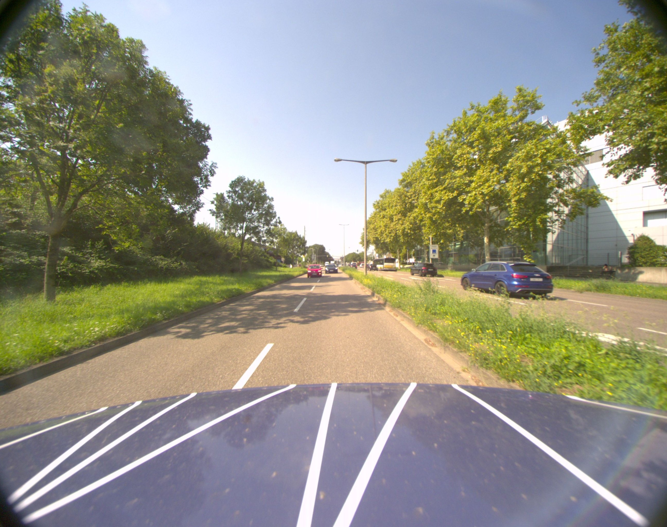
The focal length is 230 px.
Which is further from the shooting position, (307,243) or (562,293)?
(307,243)

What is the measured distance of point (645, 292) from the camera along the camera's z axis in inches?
388

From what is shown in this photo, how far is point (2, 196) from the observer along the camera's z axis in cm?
625

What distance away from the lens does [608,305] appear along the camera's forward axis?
30.1ft

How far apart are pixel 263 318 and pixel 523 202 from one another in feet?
68.0

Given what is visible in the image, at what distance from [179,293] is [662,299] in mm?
20413

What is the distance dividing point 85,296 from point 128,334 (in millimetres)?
6835

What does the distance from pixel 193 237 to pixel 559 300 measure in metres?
25.8

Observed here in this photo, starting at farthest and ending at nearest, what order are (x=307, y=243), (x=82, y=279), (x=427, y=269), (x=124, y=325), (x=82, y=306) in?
(x=307, y=243), (x=427, y=269), (x=82, y=279), (x=82, y=306), (x=124, y=325)

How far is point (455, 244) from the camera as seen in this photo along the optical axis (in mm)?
55962

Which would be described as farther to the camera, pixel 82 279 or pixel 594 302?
pixel 82 279

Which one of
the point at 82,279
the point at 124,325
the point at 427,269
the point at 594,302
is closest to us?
the point at 124,325

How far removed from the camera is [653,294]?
31.9 ft

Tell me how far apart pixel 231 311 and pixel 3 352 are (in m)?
5.04

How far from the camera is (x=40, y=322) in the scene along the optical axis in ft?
19.4

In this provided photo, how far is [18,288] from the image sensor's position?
330 inches

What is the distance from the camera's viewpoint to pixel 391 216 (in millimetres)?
37940

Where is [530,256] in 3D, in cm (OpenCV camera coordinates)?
(1560, -75, 1868)

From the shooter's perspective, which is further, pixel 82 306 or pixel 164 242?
pixel 164 242

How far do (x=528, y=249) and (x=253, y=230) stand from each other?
24.0 m

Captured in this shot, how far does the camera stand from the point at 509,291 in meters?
9.66

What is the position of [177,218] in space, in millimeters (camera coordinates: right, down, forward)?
(-13174, -3977, 19607)

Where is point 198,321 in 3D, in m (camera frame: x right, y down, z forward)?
(-4.20, 1.70, 7.18)
